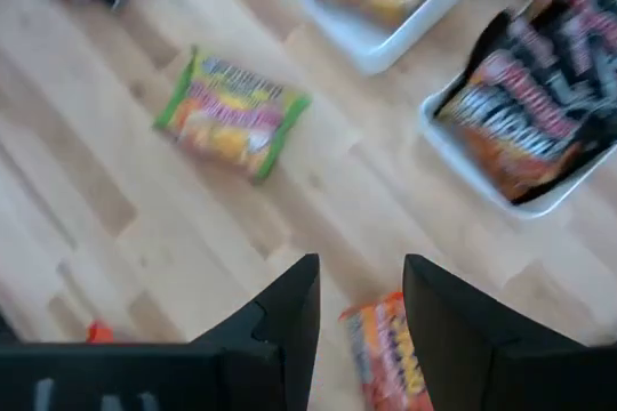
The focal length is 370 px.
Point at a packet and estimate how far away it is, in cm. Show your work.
Pixel: (230, 114)
Endpoints: (175, 92), (285, 139)
Span in the image = √((285 − 175)² + (139 − 92)²) = 120 px
Physical span ≈ 13.9 cm
Distance = focal length × physical span / span in the image = 370 × 13.9 / 120 = 42.9 cm
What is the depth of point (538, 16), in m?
0.303
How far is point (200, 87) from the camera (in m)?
0.411
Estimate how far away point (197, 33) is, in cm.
44.9
